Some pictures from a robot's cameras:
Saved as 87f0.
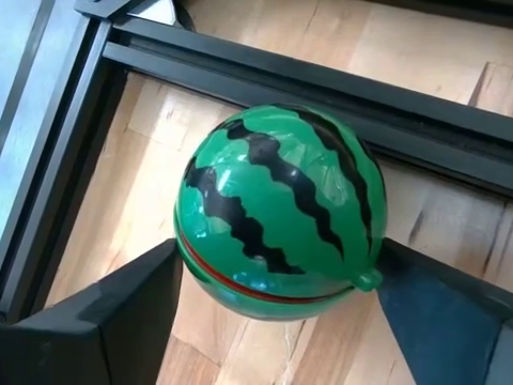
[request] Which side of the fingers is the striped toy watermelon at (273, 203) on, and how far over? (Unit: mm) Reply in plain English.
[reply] Laterally, the striped toy watermelon at (273, 203) lies away from the gripper tips by 5 mm left.
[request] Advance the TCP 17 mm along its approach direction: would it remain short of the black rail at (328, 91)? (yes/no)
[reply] Yes.
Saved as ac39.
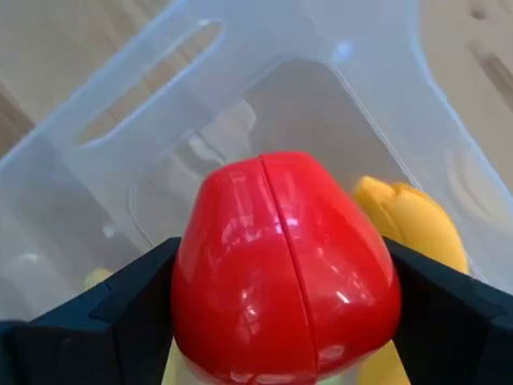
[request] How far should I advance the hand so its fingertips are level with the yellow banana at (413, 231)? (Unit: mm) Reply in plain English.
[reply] Ignoring sideways offset, the yellow banana at (413, 231) is ahead of the fingertips along the approach axis by 15 mm.
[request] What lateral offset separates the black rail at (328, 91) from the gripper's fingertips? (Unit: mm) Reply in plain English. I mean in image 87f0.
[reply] To line the gripper up with the black rail at (328, 91), it needs to move 18 mm right.
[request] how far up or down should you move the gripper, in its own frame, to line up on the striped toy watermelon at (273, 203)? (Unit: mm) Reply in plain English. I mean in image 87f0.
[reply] In the gripper's frame, the striped toy watermelon at (273, 203) sits relative to its pointing line, up or down, at 25 mm up.
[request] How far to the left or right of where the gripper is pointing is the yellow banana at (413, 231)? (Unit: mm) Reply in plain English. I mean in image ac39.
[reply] Taken left-right from the claw, the yellow banana at (413, 231) is located 48 mm right.
